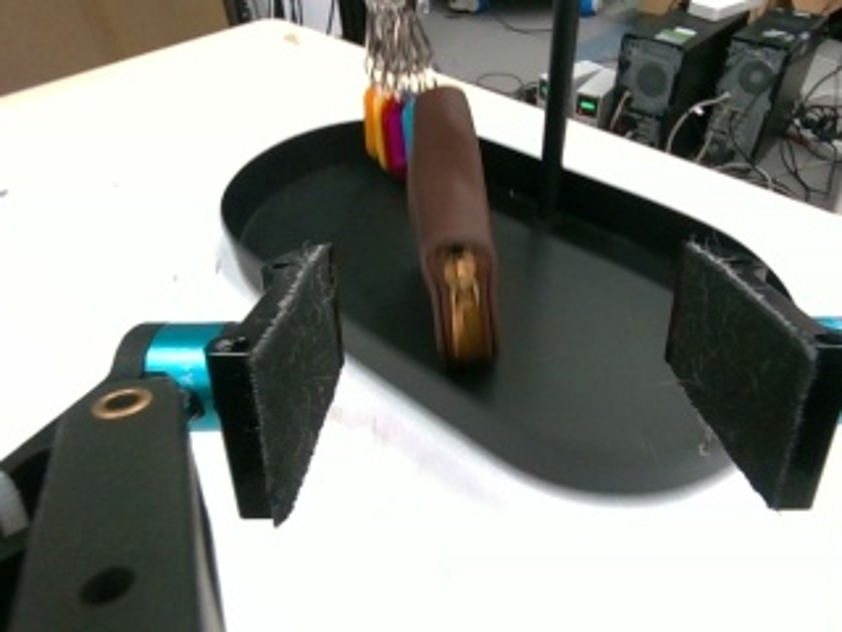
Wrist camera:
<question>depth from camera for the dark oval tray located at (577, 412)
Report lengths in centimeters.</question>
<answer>Roughly 23.1 centimeters from the viewpoint.</answer>
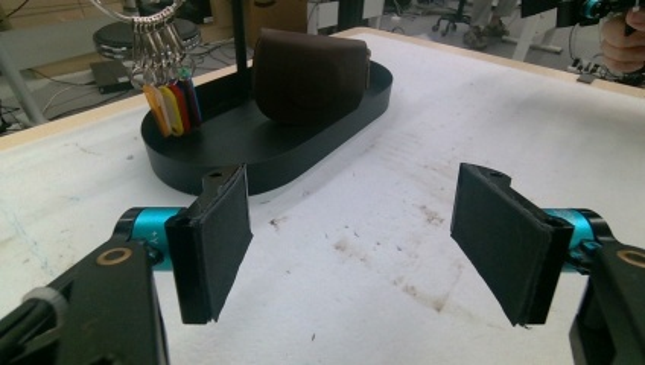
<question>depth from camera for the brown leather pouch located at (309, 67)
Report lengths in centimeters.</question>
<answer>Roughly 29.9 centimeters from the viewpoint.</answer>
